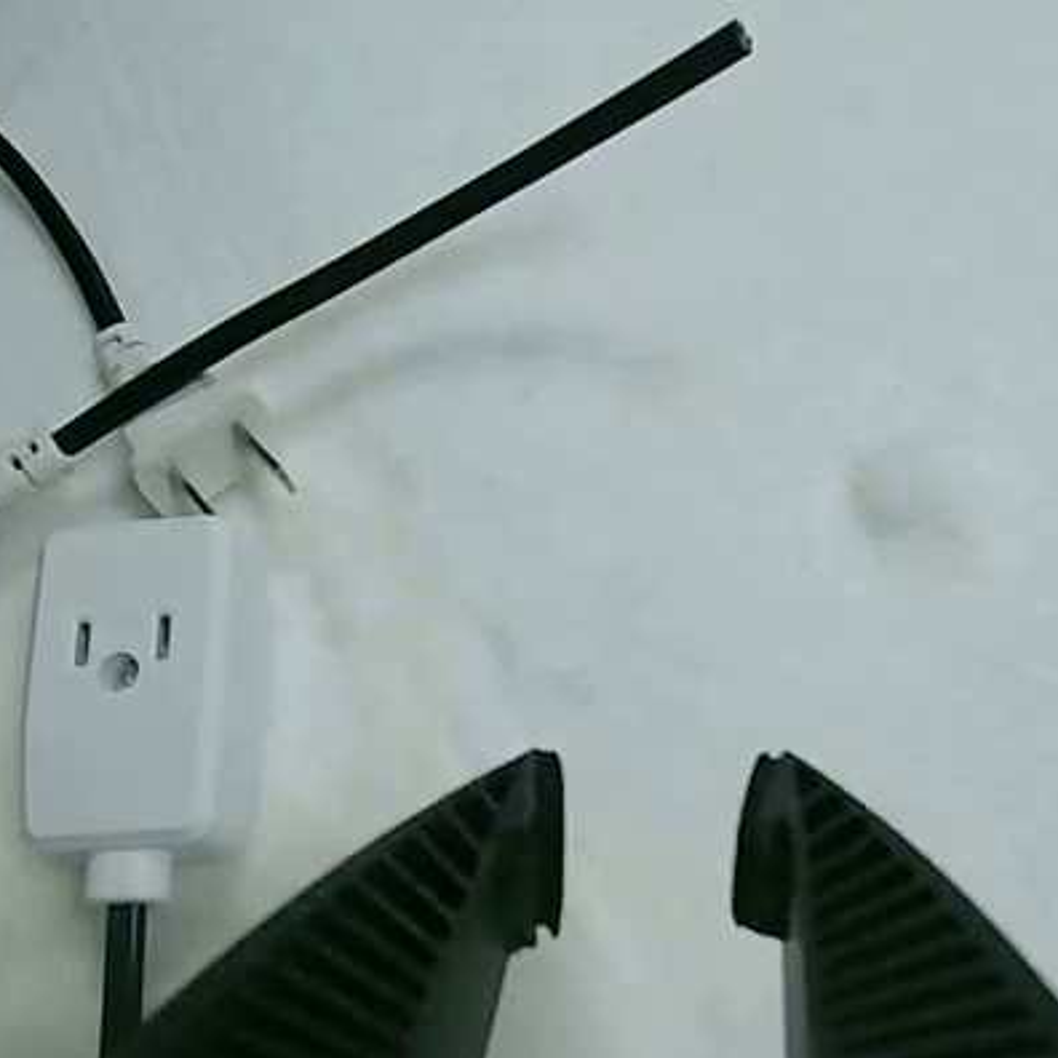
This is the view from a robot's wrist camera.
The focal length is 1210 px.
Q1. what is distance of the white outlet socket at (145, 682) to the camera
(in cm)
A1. approximately 17.0 centimetres

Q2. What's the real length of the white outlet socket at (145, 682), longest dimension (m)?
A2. approximately 0.048 metres

